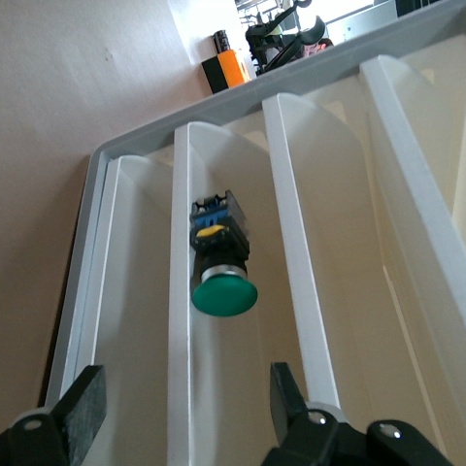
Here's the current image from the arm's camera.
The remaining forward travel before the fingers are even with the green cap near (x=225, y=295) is 57mm.
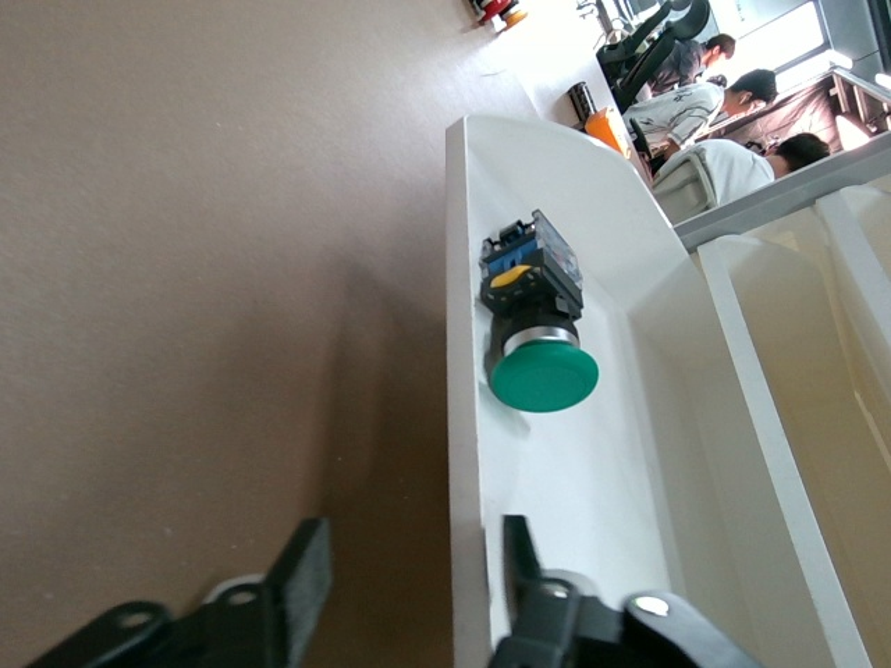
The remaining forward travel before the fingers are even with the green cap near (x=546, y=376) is 36mm.
